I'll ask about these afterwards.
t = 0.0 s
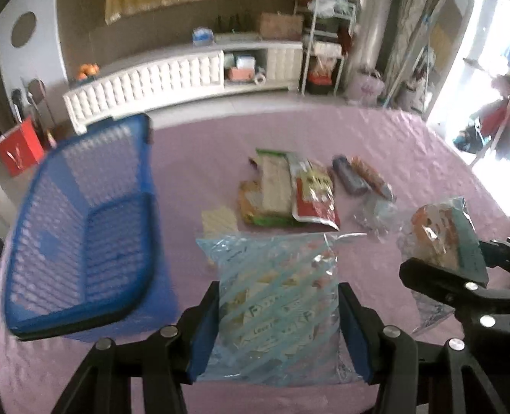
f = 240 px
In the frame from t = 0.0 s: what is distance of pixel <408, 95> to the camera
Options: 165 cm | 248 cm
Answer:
165 cm
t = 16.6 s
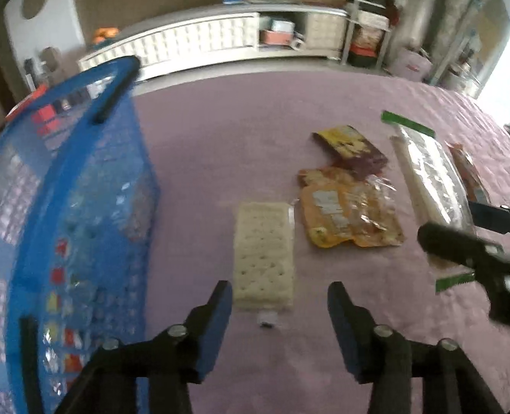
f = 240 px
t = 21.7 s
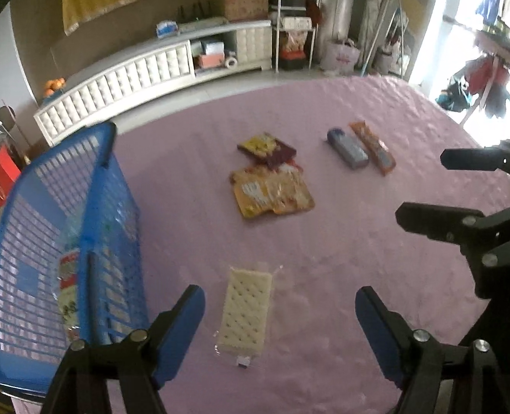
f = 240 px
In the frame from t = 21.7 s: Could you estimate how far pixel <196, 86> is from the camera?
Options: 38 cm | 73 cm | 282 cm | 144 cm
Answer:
144 cm
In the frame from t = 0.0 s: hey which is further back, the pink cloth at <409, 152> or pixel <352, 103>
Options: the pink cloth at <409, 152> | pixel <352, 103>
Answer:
pixel <352, 103>
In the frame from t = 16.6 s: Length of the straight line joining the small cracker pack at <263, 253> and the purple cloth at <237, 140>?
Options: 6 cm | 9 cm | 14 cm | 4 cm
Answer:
14 cm
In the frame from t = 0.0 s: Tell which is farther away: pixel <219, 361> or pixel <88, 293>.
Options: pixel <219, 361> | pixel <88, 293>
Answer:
pixel <88, 293>
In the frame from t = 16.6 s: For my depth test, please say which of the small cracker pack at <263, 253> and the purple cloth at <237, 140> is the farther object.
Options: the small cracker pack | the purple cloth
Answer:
the purple cloth
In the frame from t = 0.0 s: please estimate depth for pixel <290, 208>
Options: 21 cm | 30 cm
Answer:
30 cm
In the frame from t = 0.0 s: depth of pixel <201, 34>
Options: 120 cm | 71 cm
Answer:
120 cm
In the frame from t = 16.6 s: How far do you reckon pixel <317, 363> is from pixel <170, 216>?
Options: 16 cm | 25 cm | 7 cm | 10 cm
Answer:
16 cm
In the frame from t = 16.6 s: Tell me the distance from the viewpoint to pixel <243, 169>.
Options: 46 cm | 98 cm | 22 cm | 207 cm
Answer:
22 cm
